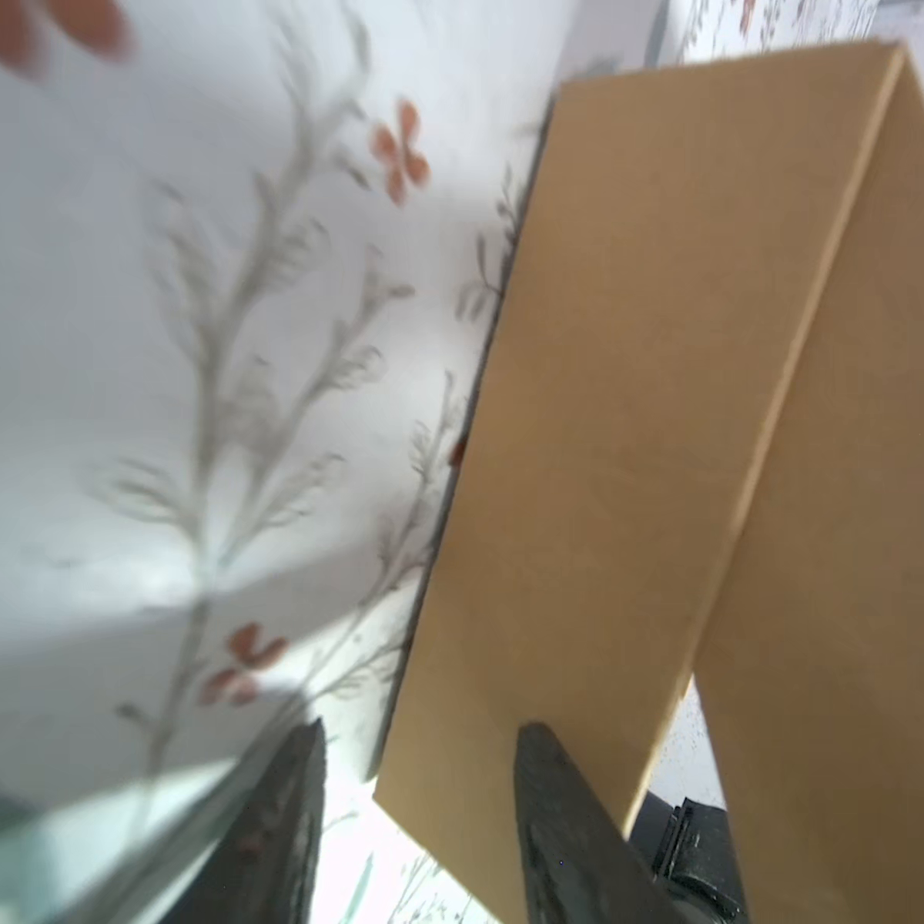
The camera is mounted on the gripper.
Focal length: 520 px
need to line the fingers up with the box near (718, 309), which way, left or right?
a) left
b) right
b
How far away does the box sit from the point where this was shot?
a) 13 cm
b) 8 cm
b
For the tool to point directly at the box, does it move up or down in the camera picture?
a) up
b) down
a
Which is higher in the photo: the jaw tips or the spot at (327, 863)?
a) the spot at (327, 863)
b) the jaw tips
b
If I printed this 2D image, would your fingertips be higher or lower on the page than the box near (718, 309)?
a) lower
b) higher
a
